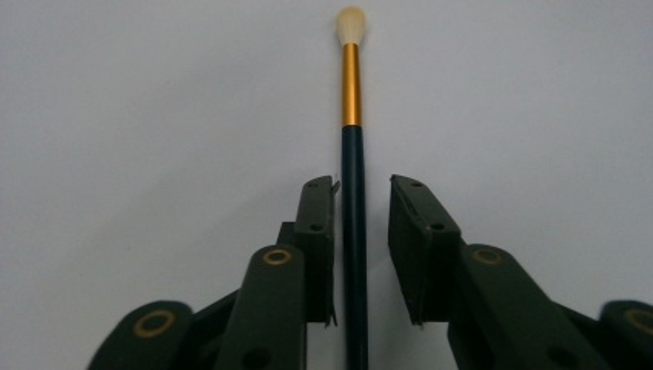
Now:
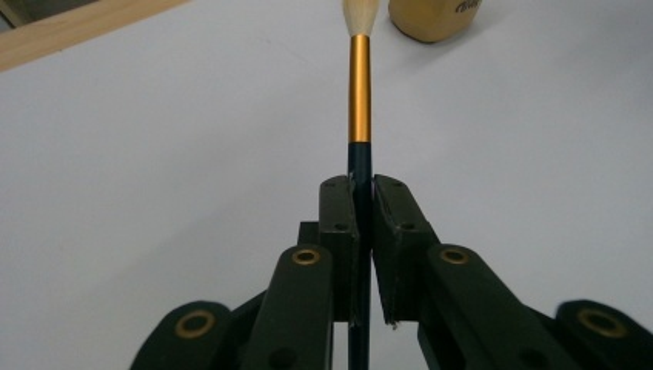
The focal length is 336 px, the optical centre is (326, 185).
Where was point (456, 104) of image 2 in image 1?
out of view
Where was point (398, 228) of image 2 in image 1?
on the gripper
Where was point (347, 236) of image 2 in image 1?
on the gripper
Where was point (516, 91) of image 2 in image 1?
out of view
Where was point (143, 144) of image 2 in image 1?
[26, 36]
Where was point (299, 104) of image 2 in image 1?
out of view
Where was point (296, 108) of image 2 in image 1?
out of view
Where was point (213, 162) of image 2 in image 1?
[146, 52]
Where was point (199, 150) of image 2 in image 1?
[120, 35]
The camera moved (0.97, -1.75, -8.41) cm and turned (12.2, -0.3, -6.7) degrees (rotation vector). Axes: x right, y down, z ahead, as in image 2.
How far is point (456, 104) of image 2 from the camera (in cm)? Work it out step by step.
Match in image 1: out of view, so can't triangulate
Estimated depth ≈ 26.2 cm
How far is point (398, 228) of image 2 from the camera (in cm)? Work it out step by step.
Match in image 1: it moves with the camera, so can't triangulate
Estimated depth ≈ 7.6 cm
